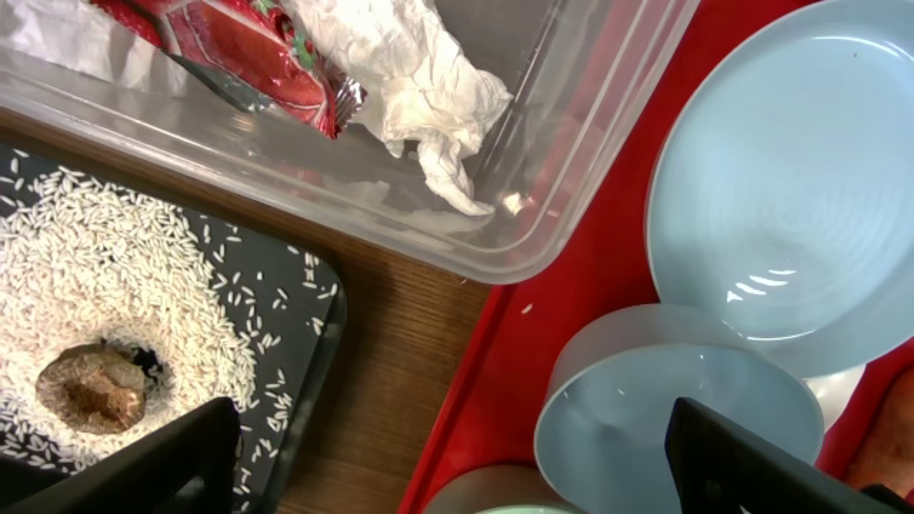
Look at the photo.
1. which way to nudge the arm for the red tray at column 594, row 283, left or right
right
2. which way to nudge the arm for the pale blue-white bowl at column 690, row 364, left or right
right
3. How much more must the gripper move forward for its fingers to be level with the pale blue-white bowl at column 690, row 364? Give it in inches. Number only.
5.0
4. Estimate how far from the lens the red tray at column 594, row 283 is. Give it in inches. Number only.
9.6
